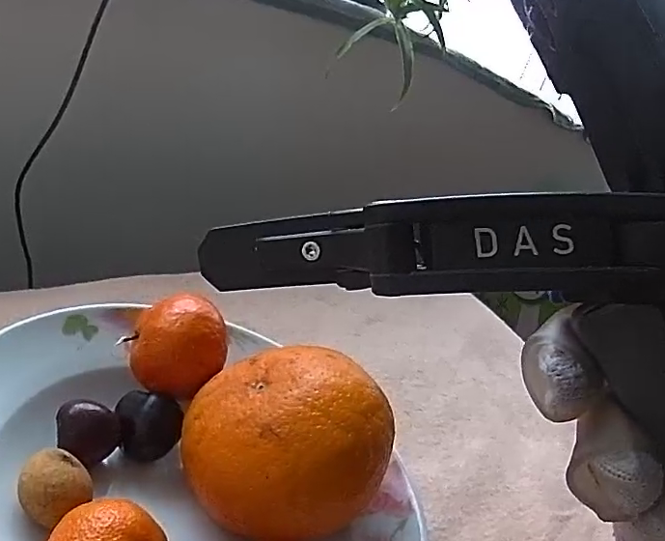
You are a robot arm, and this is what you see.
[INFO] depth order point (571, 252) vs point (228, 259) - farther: Point (228, 259)
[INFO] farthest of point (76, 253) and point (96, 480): Point (76, 253)
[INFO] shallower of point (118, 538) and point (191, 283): Point (118, 538)
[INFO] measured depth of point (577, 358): 14.6cm
